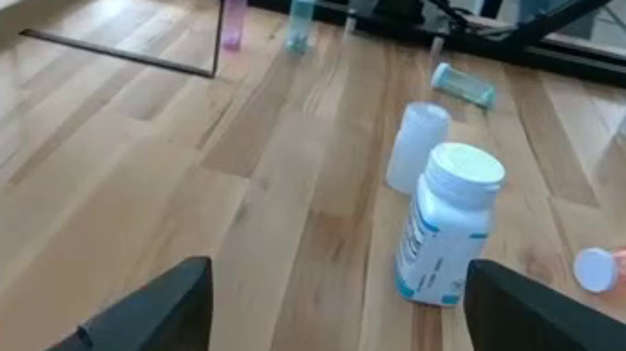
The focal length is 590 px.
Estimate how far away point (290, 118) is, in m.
0.496
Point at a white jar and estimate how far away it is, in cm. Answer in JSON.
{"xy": [460, 183], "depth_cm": 29.3}
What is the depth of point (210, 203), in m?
0.378
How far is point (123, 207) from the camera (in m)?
0.362
